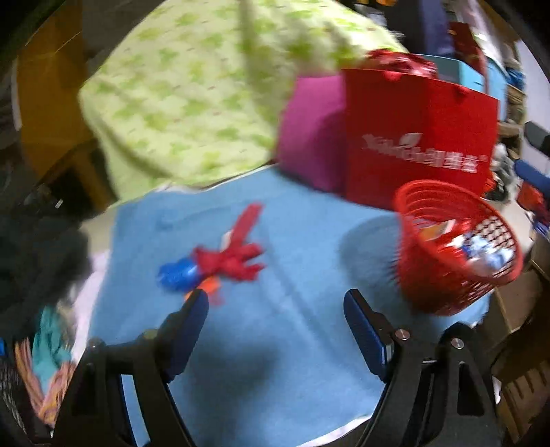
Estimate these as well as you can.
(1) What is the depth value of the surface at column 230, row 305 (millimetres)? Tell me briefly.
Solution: 353 mm, roughly.
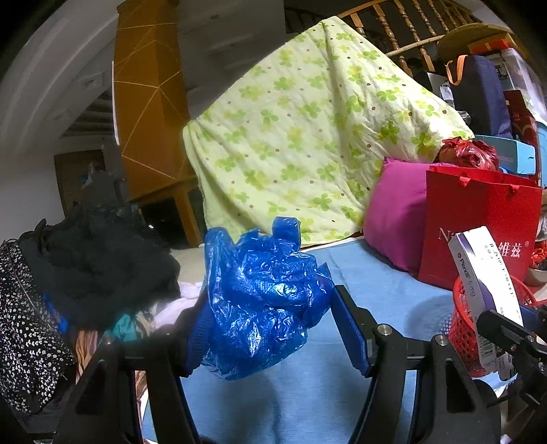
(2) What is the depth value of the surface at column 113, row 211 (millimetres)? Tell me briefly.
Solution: 881 mm, roughly.
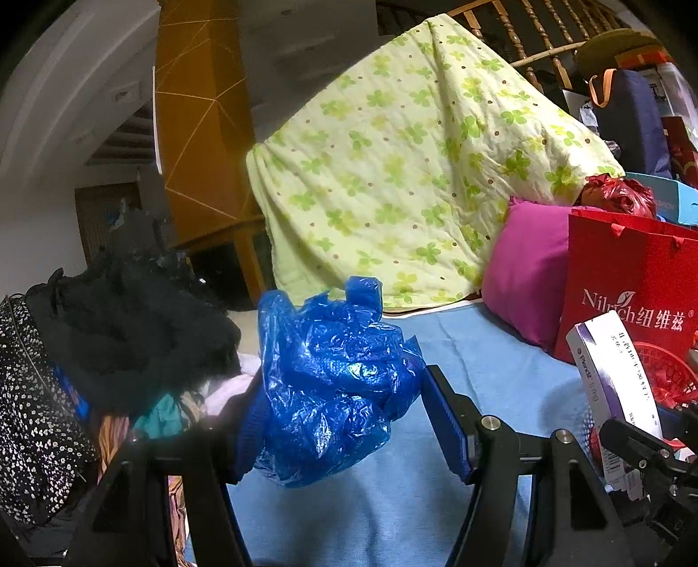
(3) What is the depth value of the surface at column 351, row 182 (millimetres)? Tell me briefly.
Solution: 1109 mm, roughly.
